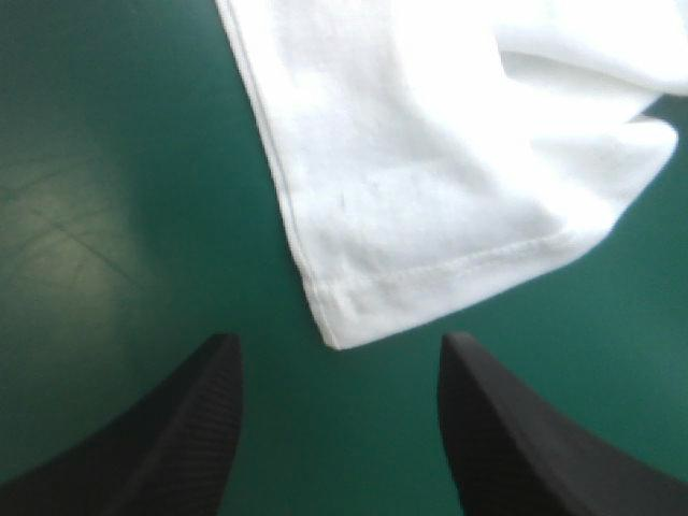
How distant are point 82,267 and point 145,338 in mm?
27

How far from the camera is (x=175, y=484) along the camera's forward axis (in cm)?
7.7

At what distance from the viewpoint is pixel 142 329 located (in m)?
0.154

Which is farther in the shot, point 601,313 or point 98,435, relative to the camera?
point 601,313

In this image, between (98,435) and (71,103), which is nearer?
(98,435)

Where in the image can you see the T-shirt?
(429, 161)

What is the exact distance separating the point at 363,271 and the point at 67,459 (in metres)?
0.097

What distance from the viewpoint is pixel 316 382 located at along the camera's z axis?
166 mm

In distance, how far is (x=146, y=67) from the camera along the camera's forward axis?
134 millimetres

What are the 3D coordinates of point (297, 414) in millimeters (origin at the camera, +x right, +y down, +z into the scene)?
(-13, 58, 168)

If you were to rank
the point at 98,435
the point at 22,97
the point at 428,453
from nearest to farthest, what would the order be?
the point at 98,435
the point at 22,97
the point at 428,453

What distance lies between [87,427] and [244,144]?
0.316 feet

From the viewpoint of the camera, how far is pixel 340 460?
0.576ft

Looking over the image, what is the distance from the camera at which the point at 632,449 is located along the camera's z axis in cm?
19.4

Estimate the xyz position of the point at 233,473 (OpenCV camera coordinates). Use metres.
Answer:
(-0.034, 0.078, 0.171)

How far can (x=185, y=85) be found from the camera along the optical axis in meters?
0.136

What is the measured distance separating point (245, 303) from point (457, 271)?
0.210 feet

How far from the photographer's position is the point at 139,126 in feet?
0.452
